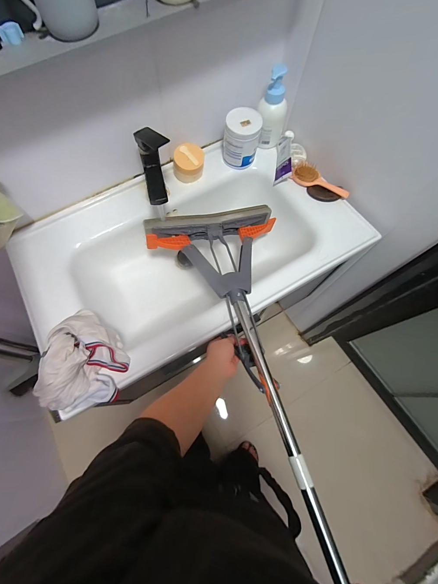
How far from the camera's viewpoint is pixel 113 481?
0.889 feet

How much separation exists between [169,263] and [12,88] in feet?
1.651

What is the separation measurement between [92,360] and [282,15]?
850 millimetres

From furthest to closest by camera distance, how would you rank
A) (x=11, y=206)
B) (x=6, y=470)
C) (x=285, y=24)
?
(x=6, y=470) > (x=285, y=24) > (x=11, y=206)

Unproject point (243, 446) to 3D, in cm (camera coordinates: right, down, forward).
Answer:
(9.4, 67.0, 123.5)

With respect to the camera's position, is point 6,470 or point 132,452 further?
point 6,470

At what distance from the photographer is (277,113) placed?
69.0 centimetres

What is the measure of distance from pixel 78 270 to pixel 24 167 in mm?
253

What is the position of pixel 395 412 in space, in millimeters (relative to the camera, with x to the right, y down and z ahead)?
(767, 522, 1306)

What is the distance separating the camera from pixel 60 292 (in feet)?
2.003

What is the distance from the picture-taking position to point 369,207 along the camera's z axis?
71.7 cm

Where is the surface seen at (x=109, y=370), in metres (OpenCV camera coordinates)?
(-0.224, 0.155, 0.531)

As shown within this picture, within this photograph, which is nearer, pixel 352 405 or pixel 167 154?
pixel 167 154

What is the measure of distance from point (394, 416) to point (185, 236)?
1.271 meters

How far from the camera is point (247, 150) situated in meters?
0.696

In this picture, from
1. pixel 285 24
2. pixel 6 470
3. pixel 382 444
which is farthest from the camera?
pixel 382 444

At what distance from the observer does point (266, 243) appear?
801mm

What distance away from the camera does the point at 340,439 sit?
1.384 meters

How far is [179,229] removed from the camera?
0.651 metres

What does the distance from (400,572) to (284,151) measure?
1562mm

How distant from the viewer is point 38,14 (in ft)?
1.055

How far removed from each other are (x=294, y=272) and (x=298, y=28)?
0.547 meters
